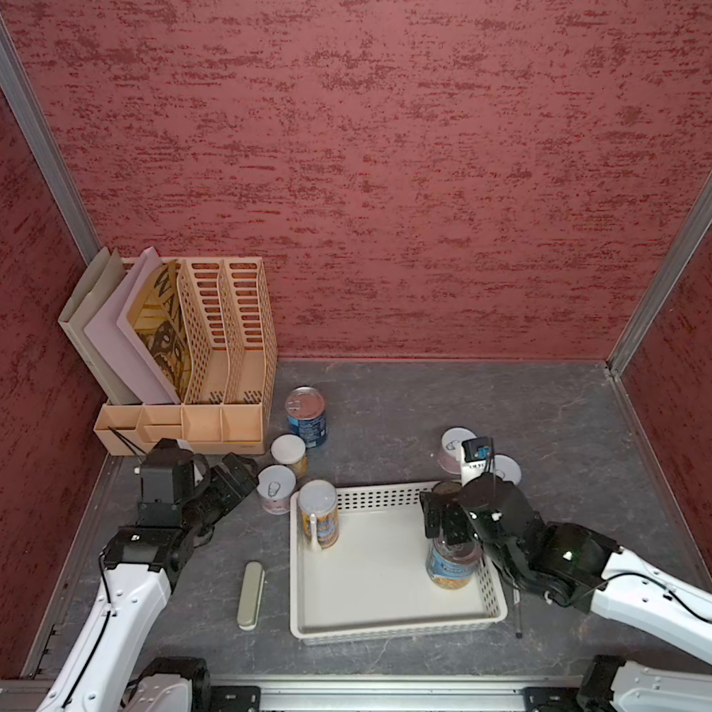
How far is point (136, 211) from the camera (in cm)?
96.7
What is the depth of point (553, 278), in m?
1.09
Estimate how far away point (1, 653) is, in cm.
78.1
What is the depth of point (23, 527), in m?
0.83
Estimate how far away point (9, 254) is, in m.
0.80
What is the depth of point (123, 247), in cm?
102.9
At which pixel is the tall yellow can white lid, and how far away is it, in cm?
(317, 497), 83.4 cm
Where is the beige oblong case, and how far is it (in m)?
(254, 574), 0.857 m
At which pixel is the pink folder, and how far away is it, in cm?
(114, 331), 88.1 cm
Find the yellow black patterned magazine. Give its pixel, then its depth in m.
(162, 321), 1.014 m
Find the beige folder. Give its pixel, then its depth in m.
(107, 268), 0.966 m
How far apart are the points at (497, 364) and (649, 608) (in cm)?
81.8
